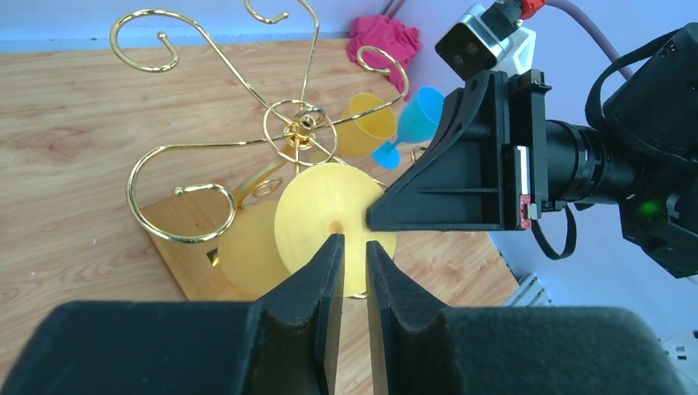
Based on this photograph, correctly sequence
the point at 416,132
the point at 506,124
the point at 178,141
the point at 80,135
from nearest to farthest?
the point at 506,124
the point at 80,135
the point at 178,141
the point at 416,132

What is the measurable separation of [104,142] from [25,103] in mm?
100

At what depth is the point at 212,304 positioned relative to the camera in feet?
0.113

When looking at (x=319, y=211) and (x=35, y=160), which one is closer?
(x=319, y=211)

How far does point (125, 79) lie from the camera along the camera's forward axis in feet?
1.770

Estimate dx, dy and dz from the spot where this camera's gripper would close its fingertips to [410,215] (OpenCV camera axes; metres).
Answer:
(0.033, -0.010, 0.063)

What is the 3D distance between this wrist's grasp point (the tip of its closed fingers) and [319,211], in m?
0.051

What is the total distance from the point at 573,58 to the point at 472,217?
1.955ft

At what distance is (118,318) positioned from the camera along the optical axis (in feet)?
0.109

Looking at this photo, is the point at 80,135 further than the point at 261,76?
No

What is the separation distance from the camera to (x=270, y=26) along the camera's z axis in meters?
0.731

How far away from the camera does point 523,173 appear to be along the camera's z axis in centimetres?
20.7

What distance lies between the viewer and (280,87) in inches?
27.01

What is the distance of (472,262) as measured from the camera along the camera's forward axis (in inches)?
29.44

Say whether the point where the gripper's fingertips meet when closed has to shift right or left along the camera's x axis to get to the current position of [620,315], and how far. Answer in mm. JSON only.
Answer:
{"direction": "right", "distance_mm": 26}

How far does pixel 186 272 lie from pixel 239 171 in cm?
18.5

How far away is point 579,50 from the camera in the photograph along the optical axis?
2.071 ft

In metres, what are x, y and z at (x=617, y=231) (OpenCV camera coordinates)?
(0.507, 0.059, 0.679)

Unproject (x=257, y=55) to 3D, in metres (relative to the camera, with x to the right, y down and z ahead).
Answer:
(-0.192, -0.285, 0.692)

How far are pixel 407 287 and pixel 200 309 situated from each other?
6.6 cm

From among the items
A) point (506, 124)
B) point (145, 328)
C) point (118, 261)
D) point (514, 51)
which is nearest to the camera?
point (145, 328)

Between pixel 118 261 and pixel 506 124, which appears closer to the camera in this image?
pixel 506 124

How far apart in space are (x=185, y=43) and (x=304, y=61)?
23.2 centimetres

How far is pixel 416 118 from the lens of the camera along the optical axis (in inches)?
24.33

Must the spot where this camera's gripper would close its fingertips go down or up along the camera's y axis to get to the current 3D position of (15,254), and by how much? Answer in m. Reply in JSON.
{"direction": "down", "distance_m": 0.041}

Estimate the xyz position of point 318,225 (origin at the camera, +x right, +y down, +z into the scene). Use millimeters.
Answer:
(-20, 13, 194)

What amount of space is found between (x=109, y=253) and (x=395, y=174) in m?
0.509
